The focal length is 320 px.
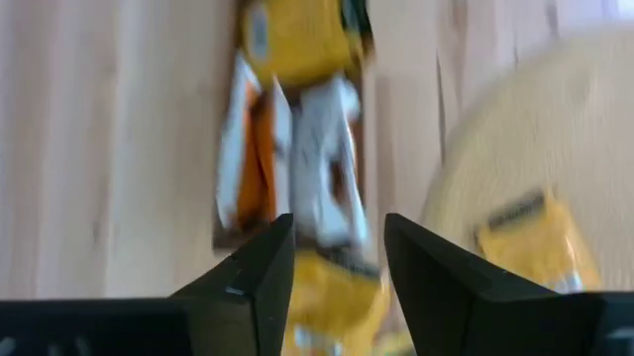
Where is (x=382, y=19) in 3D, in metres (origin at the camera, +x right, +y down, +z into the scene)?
(0.047, -0.110, 0.224)

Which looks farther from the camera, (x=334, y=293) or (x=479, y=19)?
(x=479, y=19)

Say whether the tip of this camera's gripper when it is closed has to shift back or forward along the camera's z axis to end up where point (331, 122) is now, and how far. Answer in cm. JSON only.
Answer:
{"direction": "forward", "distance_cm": 3.0}

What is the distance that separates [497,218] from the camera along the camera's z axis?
0.689 feet

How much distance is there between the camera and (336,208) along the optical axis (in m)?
0.135

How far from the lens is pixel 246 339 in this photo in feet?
0.176

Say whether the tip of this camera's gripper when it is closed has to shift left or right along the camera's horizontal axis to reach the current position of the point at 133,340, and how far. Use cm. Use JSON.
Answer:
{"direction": "left", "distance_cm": 3.0}

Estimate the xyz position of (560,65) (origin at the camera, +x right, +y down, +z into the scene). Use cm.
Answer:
(17.0, -7.7, 22.1)

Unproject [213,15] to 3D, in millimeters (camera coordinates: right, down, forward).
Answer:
(-70, -112, 222)

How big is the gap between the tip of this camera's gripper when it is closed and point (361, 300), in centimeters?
11.0

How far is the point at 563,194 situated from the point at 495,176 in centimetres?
4.7

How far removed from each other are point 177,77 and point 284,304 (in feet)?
0.608

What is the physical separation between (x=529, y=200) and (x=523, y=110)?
0.061 meters

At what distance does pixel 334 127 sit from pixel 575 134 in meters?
0.185

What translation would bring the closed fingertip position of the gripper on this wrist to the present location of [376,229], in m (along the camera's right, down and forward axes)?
(0.030, 0.016, 0.103)

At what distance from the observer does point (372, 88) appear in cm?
22.0

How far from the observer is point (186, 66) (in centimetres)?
21.8

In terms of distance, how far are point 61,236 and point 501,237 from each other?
0.283 metres

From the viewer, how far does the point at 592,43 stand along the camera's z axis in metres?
0.223

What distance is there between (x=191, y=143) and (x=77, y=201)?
0.084 meters

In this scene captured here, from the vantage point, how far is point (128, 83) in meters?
0.217

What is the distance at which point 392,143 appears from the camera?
0.711 feet

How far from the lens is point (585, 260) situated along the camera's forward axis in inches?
8.07
